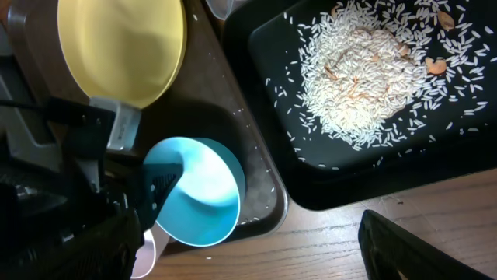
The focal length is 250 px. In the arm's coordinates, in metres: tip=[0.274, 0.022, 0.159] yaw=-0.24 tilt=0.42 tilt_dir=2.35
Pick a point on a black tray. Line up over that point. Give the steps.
Black tray: pixel (259, 35)
Going straight down, the gripper lands at: (308, 140)
Offset right in the picture ≈ -0.052 m
Offset up in the picture ≈ 0.102 m
Picture right, in the arm's axes = (cos(yaw), sin(yaw)) = (cos(-0.24), sin(-0.24)) = (0.971, -0.238)
Picture up, in the arm's axes = (-sin(yaw), cos(yaw)) = (0.238, 0.971)
Move = offset right × picture right + offset up × picture up = -0.052 × (0.971, -0.238) + 0.102 × (0.238, 0.971) = (-0.026, 0.111) m
Goal = tip + move = (0.274, 0.022) + (-0.026, 0.111) = (0.248, 0.133) m
Length of the move = √((-0.026)² + 0.111²) = 0.114 m
Lined up before moving (within 0.02 m)? 0.114 ≥ 0.02, so no
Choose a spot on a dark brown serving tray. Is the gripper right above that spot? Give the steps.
Dark brown serving tray: pixel (200, 109)
Going straight down, the gripper lands at: (308, 140)
Offset right in the picture ≈ -0.121 m
Offset up in the picture ≈ 0.027 m
Picture right, in the arm's axes = (cos(yaw), sin(yaw)) = (cos(-0.24), sin(-0.24)) = (0.971, -0.238)
Picture up, in the arm's axes = (-sin(yaw), cos(yaw)) = (0.238, 0.971)
Move = offset right × picture right + offset up × picture up = -0.121 × (0.971, -0.238) + 0.027 × (0.238, 0.971) = (-0.111, 0.055) m
Goal = tip + move = (0.274, 0.022) + (-0.111, 0.055) = (0.163, 0.077) m
Length of the move = √((-0.111)² + 0.055²) = 0.124 m
Lined up (within 0.02 m)? 0.124 ≥ 0.02, so no
